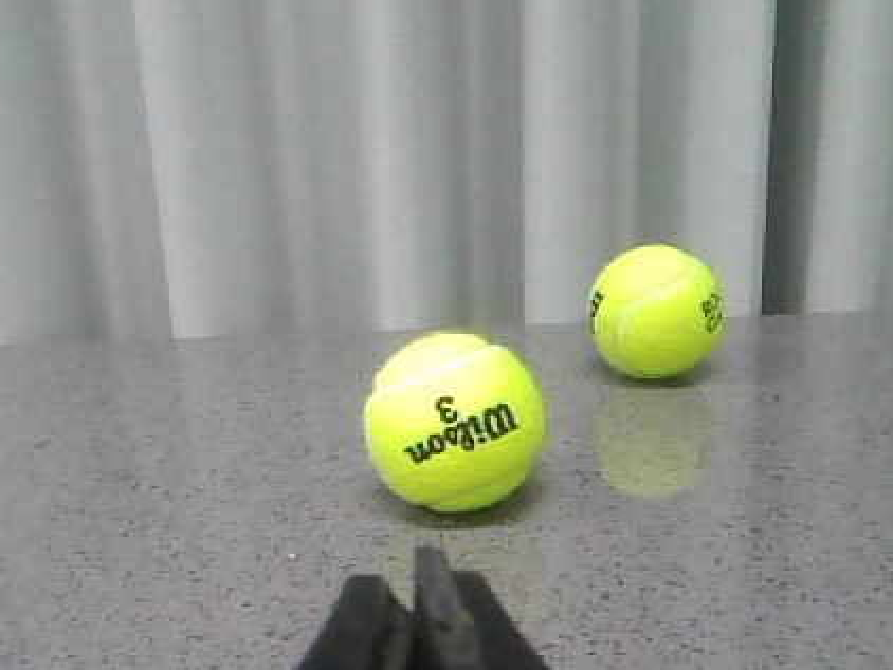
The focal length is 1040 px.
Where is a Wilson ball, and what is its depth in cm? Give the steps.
Pixel: (453, 421)
Edges: (456, 332), (456, 512)
Apparent size = 512 - 332 = 180 px
Real size ≈ 6.7 cm
Depth = focal length * real size / apparent size = 1040 * 6.7 / 180 = 38.7 cm
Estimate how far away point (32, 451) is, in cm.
49.3
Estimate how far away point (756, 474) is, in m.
0.416
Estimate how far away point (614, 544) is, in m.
0.365
